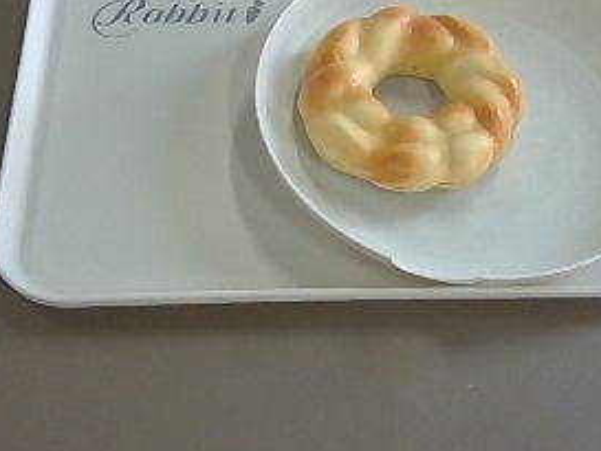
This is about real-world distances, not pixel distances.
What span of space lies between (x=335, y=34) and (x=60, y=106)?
135mm

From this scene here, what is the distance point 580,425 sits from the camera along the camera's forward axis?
0.407m

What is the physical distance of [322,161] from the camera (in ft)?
1.531

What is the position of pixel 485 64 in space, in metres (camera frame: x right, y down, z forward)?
(0.086, -0.074, 0.469)

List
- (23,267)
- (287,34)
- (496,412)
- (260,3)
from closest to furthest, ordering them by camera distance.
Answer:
(496,412) < (23,267) < (287,34) < (260,3)

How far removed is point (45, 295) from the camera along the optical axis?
0.423 metres

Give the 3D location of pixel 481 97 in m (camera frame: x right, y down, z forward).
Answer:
(0.081, -0.058, 0.458)

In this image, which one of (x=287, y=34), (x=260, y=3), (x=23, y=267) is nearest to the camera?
(x=23, y=267)

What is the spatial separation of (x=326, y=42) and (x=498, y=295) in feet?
0.470

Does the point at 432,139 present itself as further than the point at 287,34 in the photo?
No

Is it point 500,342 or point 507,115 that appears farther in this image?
point 507,115

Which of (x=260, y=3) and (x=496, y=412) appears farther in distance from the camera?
(x=260, y=3)

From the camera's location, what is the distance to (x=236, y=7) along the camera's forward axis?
526mm

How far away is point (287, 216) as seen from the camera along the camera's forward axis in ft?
1.496

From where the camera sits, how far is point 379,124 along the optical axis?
0.451m

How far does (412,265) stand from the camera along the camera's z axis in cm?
43.5

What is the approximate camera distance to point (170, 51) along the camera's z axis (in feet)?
1.667

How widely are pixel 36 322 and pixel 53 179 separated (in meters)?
0.072

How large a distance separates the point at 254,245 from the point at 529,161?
0.134 m

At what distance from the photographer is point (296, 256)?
444 millimetres

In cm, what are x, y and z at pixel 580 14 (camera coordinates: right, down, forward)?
(14.0, -10.6, 50.5)

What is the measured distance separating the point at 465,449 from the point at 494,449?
0.011 m

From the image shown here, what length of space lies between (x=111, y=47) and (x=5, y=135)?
0.070m
